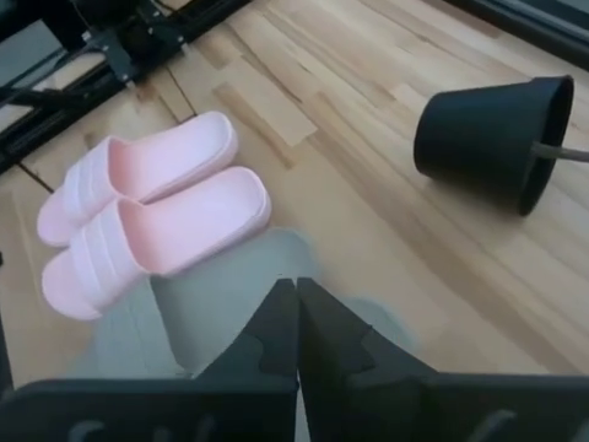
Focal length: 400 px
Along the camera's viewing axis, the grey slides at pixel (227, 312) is 13 inches out.
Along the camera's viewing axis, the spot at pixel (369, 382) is 2 inches out.
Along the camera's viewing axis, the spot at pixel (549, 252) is 15 inches out.
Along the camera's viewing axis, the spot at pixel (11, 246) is 21 inches out.
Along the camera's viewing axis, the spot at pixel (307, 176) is 19 inches out.
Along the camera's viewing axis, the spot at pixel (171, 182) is 16 inches out.
